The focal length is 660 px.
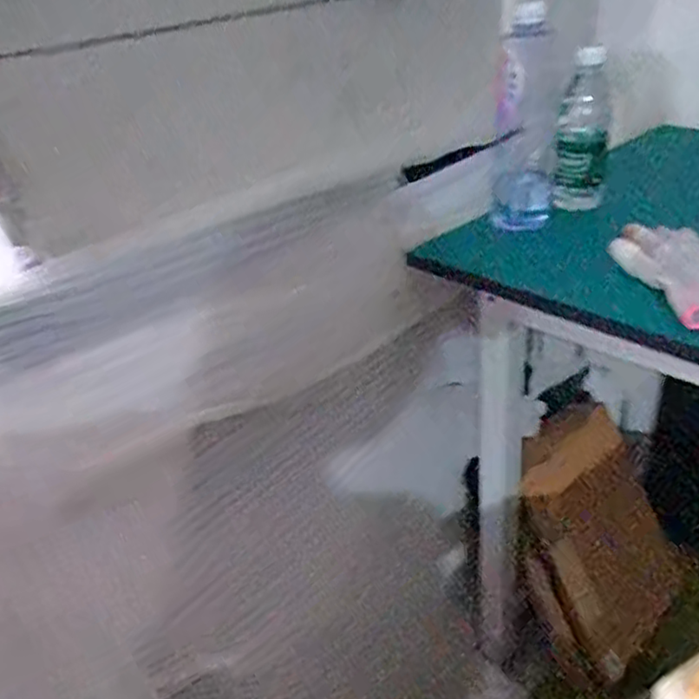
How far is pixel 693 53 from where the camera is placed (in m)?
1.106

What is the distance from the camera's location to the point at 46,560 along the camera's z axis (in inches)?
21.30

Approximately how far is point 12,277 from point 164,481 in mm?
217

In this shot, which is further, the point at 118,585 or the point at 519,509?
the point at 519,509

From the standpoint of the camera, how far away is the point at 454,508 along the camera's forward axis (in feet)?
3.158

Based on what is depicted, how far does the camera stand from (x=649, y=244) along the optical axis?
65.8 centimetres

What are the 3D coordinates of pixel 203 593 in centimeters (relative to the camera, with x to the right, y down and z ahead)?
(-13.9, 23.3, 62.9)

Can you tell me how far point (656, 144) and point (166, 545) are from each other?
0.722 m

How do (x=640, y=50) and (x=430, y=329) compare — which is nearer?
(x=430, y=329)

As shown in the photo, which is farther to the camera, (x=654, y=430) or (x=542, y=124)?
(x=654, y=430)

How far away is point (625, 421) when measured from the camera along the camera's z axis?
121.7cm

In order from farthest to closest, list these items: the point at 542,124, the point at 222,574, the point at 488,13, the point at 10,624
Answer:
the point at 488,13
the point at 542,124
the point at 222,574
the point at 10,624

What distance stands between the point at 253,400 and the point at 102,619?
23.5 cm

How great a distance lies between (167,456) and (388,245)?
1.171ft

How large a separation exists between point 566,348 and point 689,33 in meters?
0.571

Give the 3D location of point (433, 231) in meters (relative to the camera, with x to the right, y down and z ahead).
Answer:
(0.101, -0.142, 0.795)

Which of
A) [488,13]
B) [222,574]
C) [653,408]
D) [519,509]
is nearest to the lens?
[222,574]

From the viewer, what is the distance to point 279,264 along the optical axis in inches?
27.85

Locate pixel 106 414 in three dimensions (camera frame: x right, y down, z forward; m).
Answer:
(-0.205, 0.054, 0.556)

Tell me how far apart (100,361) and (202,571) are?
0.225 meters

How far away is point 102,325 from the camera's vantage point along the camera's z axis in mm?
559

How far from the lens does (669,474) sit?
48.62 inches

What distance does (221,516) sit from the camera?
64.0 cm
